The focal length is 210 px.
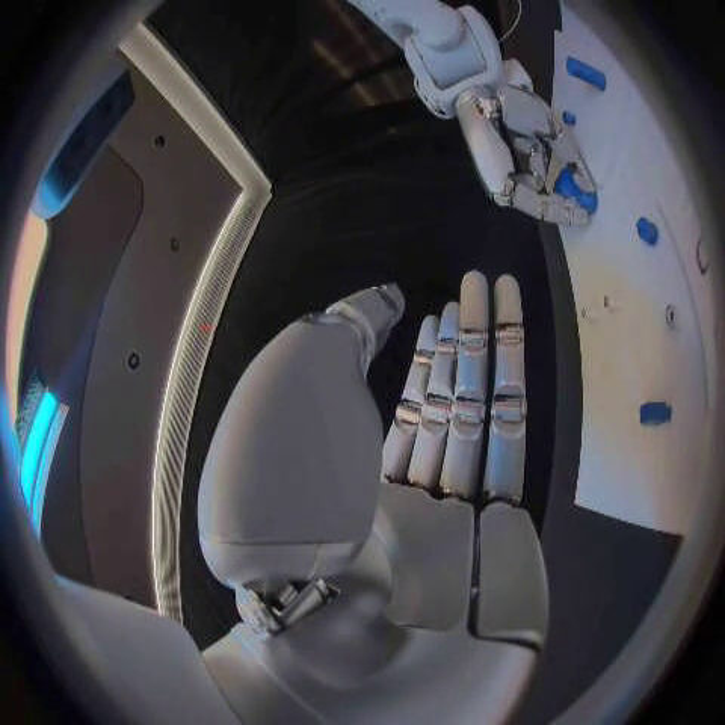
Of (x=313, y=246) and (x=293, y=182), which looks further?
(x=293, y=182)

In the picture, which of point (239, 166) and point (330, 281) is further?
point (239, 166)

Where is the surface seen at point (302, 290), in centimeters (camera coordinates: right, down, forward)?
(-29.7, -27.6, 93.7)

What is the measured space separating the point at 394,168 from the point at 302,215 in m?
0.599

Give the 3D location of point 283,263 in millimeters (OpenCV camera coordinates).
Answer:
(-465, -452, 1068)

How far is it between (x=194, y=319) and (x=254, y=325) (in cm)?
58.9

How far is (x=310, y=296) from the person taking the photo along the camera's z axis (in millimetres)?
903

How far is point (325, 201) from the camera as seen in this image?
107.2 centimetres

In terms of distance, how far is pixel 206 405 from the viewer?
1.061 m

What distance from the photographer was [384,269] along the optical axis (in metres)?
0.777

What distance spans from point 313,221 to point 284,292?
389 mm

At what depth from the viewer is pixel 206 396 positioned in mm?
1082

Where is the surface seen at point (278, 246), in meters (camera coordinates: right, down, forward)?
(-0.536, -0.577, 1.139)

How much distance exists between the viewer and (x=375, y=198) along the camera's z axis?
2.991 ft

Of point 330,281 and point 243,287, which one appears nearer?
point 330,281

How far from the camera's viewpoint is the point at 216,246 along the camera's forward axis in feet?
4.069

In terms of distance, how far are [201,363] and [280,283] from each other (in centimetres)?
75.8

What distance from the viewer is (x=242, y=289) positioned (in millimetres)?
1194

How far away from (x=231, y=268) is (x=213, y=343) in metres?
0.483

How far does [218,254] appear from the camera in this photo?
4.066 ft

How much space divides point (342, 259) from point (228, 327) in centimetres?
83.9
